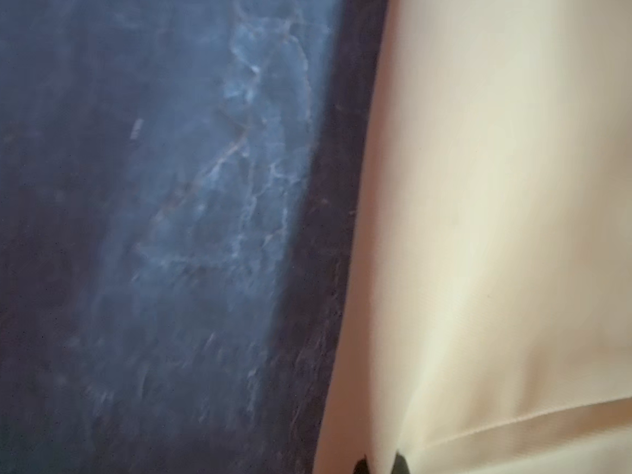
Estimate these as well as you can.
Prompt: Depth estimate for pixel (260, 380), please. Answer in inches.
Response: Approx. 4.8in.

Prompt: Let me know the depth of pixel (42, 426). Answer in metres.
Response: Approx. 0.133m.

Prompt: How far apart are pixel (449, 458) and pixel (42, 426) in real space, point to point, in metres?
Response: Approx. 0.133m.

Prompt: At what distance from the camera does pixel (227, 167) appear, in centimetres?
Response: Approx. 12.5cm.

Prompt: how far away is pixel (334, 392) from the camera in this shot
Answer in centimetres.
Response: Approx. 11.5cm.

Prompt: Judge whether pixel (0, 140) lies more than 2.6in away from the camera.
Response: Yep.

